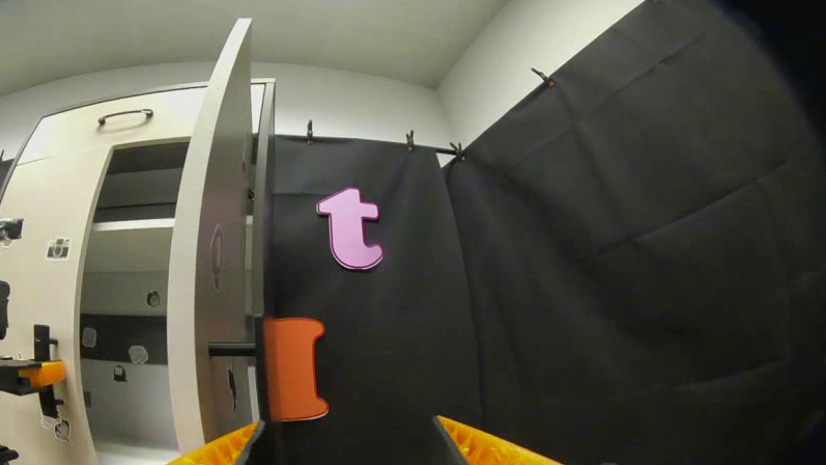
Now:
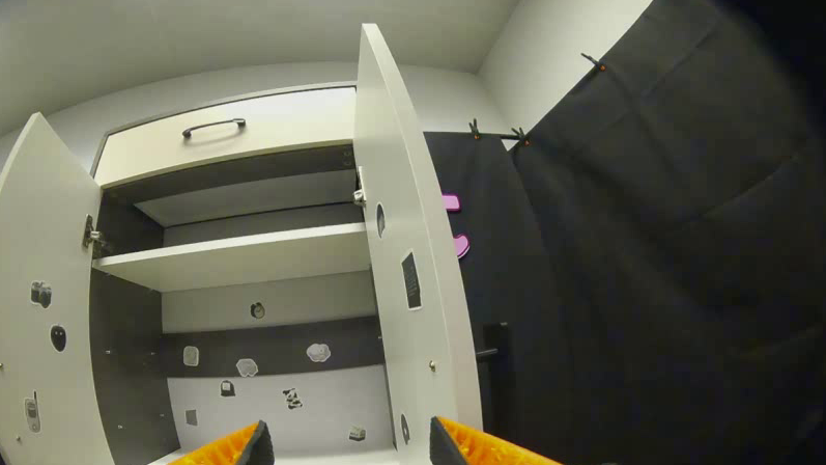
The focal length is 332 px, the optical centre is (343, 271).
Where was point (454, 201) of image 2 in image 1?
[372, 210]
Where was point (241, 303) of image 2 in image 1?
[141, 290]
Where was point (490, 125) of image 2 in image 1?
[428, 138]
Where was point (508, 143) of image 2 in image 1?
[443, 158]
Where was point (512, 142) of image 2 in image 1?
[448, 157]
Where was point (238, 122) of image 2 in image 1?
[147, 113]
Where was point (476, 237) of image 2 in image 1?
[391, 247]
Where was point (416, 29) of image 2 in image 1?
[379, 39]
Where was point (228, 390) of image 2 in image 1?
[120, 375]
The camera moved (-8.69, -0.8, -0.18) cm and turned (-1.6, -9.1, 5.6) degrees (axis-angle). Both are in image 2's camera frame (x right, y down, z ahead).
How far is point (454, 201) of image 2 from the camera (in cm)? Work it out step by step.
Same point in image 1: (372, 210)
Lens distortion: too large to triangulate
Depth ≈ 70.2 cm
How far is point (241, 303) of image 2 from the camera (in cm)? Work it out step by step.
Same point in image 1: (141, 290)
Lens distortion: too large to triangulate
Depth ≈ 53.3 cm
